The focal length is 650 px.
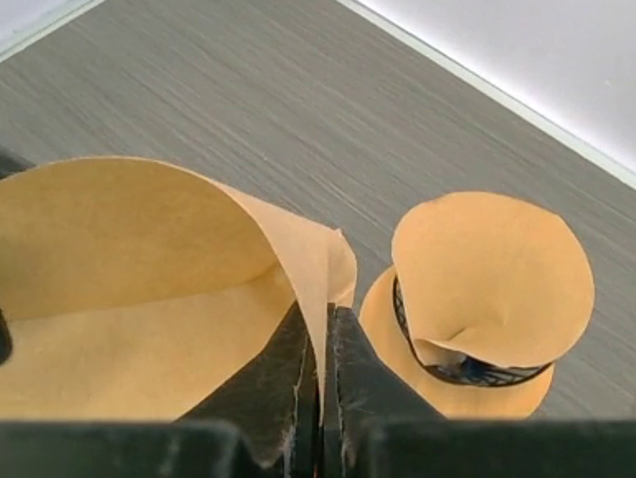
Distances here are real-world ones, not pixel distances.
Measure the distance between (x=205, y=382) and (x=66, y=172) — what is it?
0.059 m

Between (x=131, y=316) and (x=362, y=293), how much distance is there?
0.409 metres

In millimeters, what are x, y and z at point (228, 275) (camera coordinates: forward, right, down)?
(158, -22, 9)

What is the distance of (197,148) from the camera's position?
628 mm

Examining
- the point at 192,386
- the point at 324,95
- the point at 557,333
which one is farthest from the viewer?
the point at 324,95

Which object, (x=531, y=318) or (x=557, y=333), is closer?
(x=557, y=333)

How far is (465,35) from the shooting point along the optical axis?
0.701 meters

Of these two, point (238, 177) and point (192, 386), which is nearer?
point (192, 386)

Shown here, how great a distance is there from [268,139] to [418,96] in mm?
171

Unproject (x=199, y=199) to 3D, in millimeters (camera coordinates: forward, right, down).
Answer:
(141, -26, -9)

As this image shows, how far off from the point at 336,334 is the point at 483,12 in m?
0.627

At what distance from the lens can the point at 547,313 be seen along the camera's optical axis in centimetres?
33.8

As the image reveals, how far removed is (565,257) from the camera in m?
0.341

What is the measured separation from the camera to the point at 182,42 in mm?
700

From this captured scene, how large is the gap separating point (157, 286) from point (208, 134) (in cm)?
50.0

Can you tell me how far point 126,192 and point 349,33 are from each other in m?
0.636

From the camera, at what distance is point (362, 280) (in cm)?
56.4

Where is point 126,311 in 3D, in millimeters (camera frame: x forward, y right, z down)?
(156, -46, 17)

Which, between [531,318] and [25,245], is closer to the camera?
[25,245]

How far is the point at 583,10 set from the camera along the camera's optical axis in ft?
1.948

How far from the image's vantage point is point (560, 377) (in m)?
0.531

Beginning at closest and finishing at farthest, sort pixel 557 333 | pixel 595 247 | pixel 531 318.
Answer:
pixel 557 333 → pixel 531 318 → pixel 595 247

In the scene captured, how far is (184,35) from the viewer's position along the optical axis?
0.706 m
